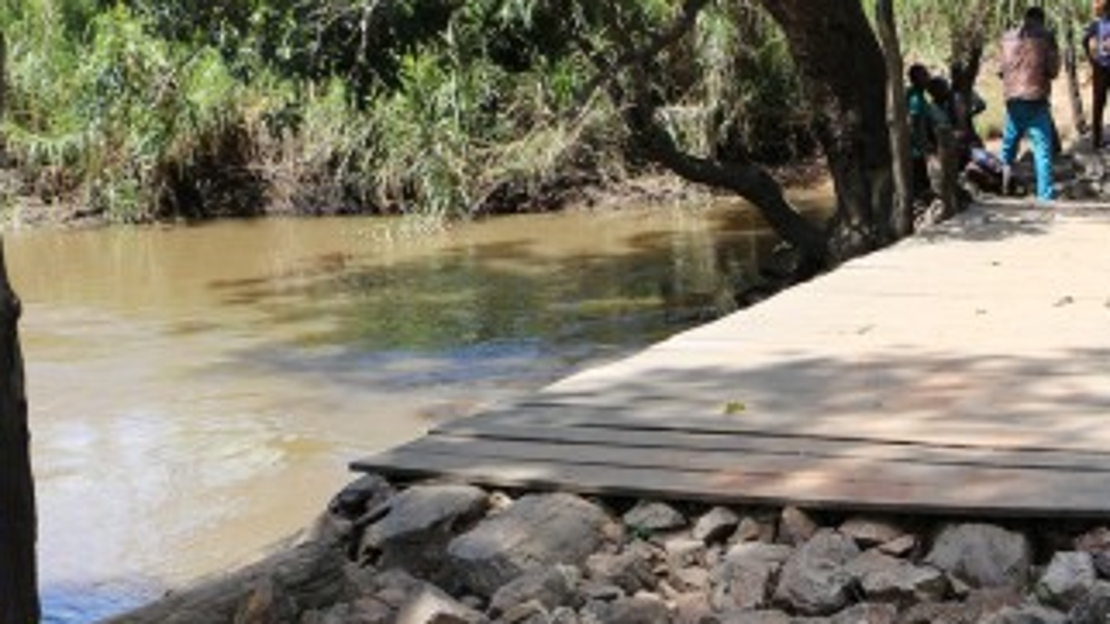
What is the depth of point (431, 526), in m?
5.883
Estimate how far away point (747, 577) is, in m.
5.547
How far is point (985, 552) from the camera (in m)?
5.488
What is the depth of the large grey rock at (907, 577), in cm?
537.5
